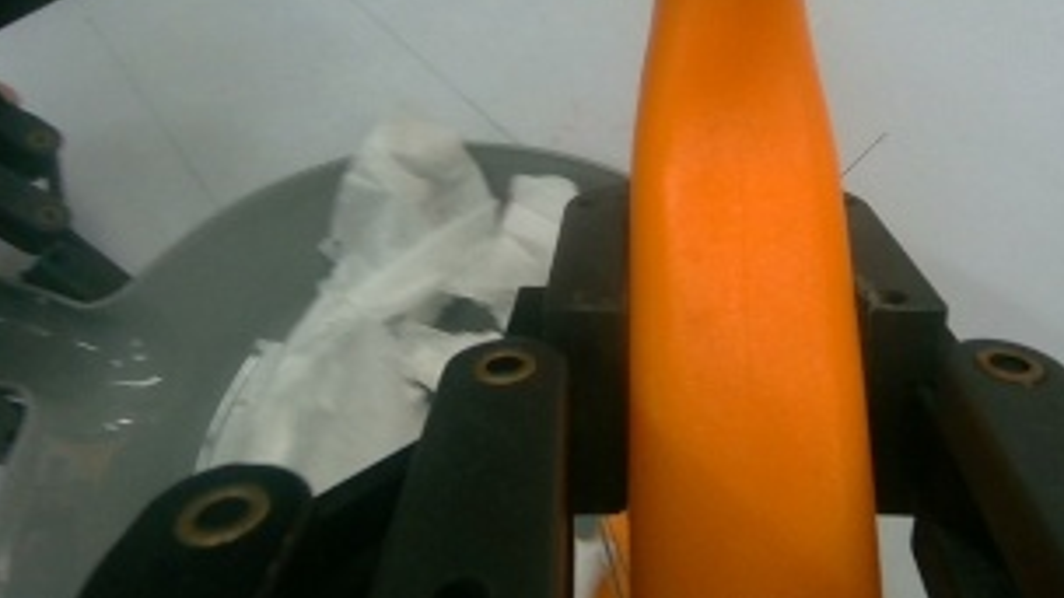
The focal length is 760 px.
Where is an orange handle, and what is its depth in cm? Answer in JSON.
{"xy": [750, 449], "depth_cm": 7.0}
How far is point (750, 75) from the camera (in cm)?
8.8
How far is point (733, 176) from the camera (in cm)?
8.3
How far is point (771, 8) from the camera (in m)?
0.09
